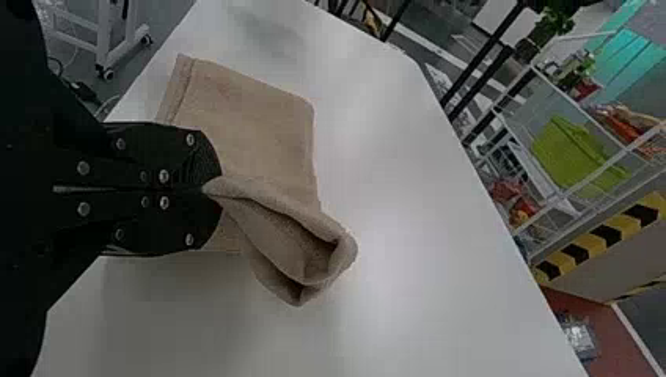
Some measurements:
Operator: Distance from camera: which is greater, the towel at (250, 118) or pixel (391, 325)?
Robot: The towel at (250, 118).
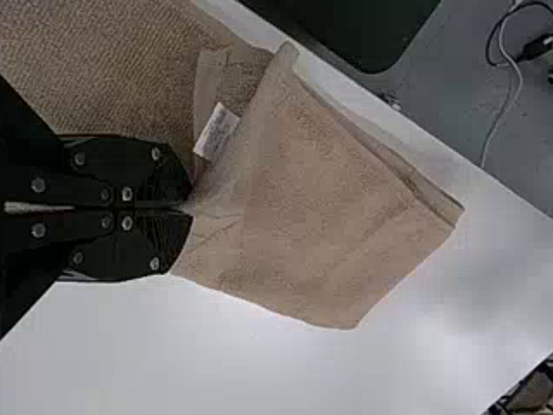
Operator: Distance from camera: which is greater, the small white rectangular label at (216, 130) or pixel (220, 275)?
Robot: Pixel (220, 275).
